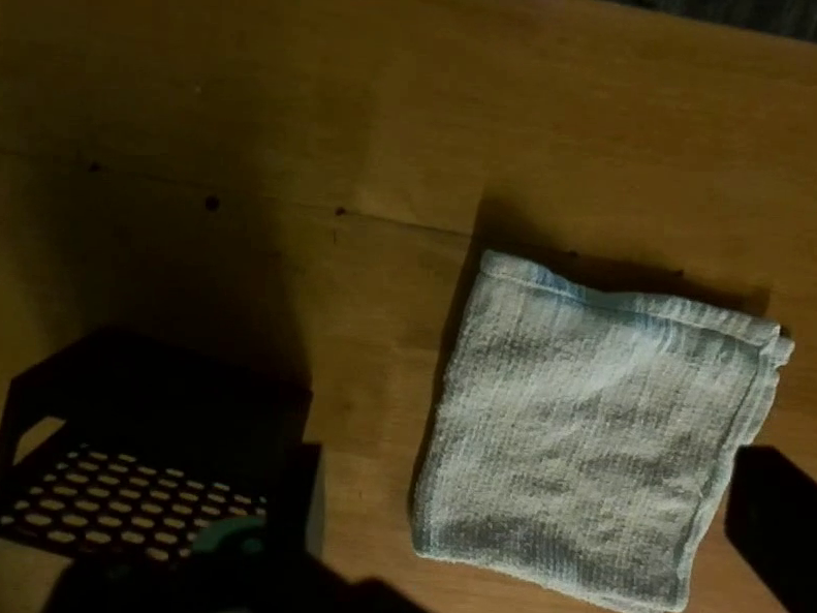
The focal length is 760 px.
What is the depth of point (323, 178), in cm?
45.3
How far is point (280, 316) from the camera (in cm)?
47.5
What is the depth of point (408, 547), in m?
0.517
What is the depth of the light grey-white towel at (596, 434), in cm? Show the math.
Physical size ≈ 19.9 cm
Edges: (553, 588), (637, 294)
Size in the image = sqrt((637 - 553)^2 + (588 - 294)^2) = 306 px
Distance = focal length * physical size / size in the image = 760 * 19.9 / 306 = 49.4 cm
